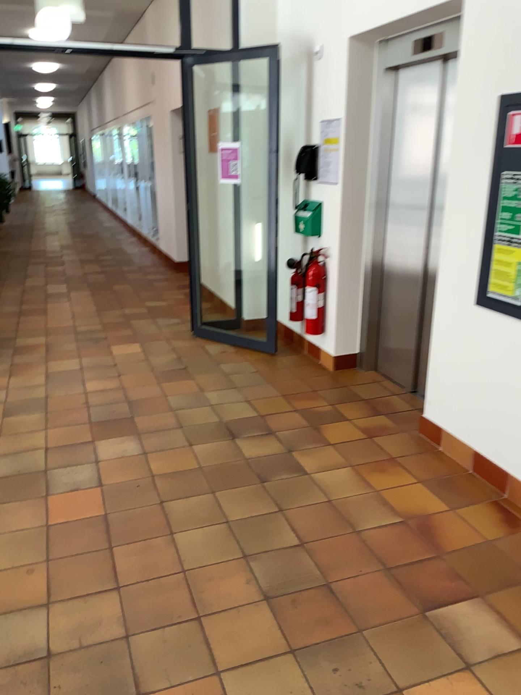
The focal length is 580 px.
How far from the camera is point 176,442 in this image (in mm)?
3242

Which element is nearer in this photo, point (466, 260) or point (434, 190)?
point (466, 260)

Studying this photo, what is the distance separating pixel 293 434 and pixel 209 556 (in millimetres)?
1144

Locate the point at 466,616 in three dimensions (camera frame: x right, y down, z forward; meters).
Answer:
(0.73, 0.97, 2.03)

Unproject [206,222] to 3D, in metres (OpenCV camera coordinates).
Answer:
(-0.45, -0.99, 4.89)

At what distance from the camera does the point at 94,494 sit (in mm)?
2740

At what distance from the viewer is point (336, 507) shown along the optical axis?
2656 mm

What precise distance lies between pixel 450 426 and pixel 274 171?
2260 millimetres

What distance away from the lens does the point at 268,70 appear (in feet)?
13.5

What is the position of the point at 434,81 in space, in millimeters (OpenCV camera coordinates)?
(1065, -1575, 3516)

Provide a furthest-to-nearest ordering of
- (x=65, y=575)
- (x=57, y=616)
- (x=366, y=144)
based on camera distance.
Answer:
(x=366, y=144), (x=65, y=575), (x=57, y=616)

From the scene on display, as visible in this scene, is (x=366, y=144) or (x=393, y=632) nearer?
(x=393, y=632)

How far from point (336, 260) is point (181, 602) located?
2.70 metres

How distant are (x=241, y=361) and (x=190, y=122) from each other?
79.6 inches

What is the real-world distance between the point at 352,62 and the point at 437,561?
10.0 ft

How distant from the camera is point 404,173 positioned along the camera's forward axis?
387 cm

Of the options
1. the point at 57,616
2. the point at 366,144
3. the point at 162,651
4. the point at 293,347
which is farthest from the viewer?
the point at 293,347

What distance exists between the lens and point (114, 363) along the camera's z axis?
4395 millimetres

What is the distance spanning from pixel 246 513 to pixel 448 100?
2627mm

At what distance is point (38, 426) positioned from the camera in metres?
3.40

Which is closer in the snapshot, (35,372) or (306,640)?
(306,640)

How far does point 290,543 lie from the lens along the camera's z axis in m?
2.41

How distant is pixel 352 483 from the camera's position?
286 cm
